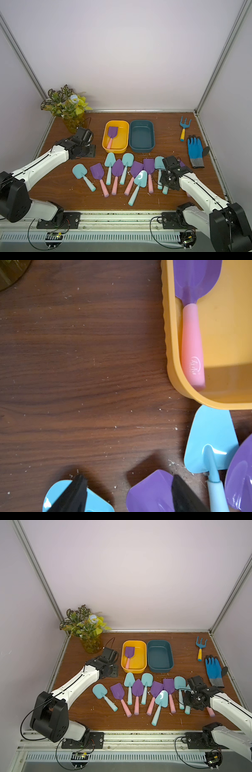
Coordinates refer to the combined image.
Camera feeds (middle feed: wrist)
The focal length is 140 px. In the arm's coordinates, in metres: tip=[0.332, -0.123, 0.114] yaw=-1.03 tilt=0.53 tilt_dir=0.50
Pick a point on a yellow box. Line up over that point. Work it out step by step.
Yellow box: pixel (171, 347)
Spot straight below the gripper: (124, 434)
Gap right in the image ≈ 0.044 m
Gap up in the image ≈ 0.091 m
Image right, in the arm's axes = (cos(yaw), sin(yaw)) = (cos(-1.03), sin(-1.03)) = (0.515, -0.857)
Image up, in the arm's axes = (-sin(yaw), cos(yaw)) = (0.857, 0.515)
Move = gap right · image right + gap up · image up = 0.044 · (0.515, -0.857) + 0.091 · (0.857, 0.515) = (0.101, 0.009) m
Goal = tip + move = (0.332, -0.123) + (0.101, 0.009) = (0.433, -0.114) m
Length of the move = √(0.101² + 0.009²) = 0.101 m
Lined up before the move (within 0.02 m)? 0.101 ≥ 0.02, so no
